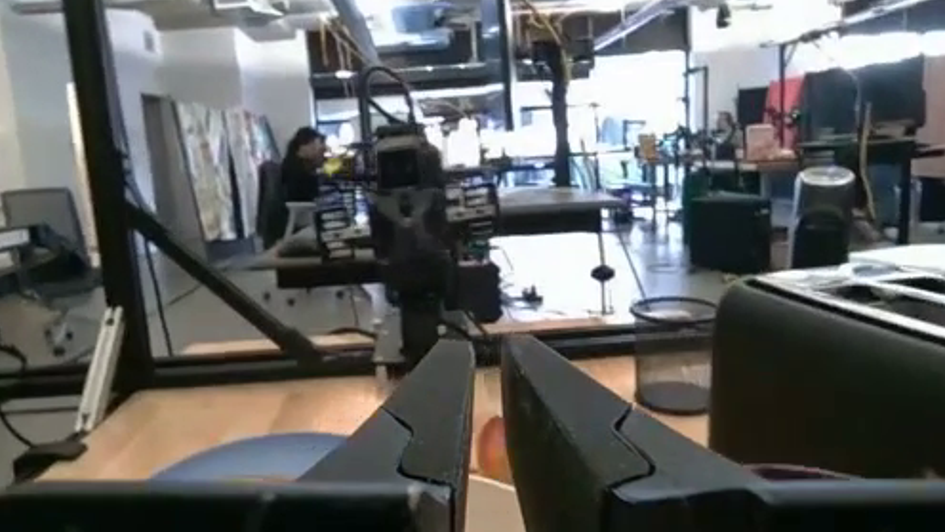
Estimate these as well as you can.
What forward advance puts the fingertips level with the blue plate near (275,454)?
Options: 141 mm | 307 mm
307 mm
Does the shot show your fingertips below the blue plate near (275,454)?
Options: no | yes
no
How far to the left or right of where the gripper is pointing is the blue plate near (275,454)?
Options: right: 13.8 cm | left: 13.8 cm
left: 13.8 cm
